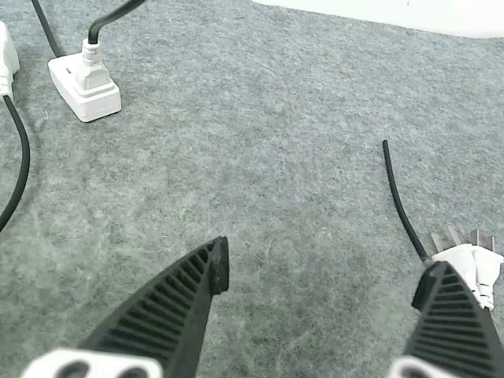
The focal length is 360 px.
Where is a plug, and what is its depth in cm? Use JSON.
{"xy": [83, 82], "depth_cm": 21.4}
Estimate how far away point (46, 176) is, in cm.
20.3
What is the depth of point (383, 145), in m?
0.272
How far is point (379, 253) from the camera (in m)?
0.215
